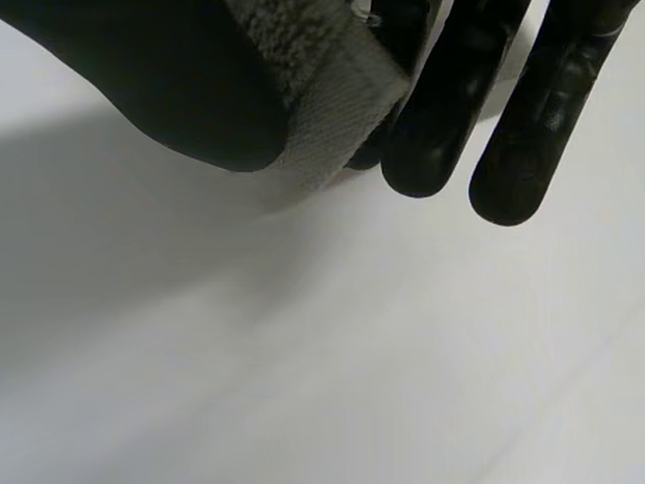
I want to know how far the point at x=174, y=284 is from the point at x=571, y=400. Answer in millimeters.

273 millimeters

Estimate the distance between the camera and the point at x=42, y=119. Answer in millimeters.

190 millimeters

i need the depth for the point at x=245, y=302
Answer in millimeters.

229 millimeters

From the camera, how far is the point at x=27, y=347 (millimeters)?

184 millimeters

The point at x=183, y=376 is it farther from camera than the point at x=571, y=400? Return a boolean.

false

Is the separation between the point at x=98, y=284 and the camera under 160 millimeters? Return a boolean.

false

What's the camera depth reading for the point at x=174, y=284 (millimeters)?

213 millimeters

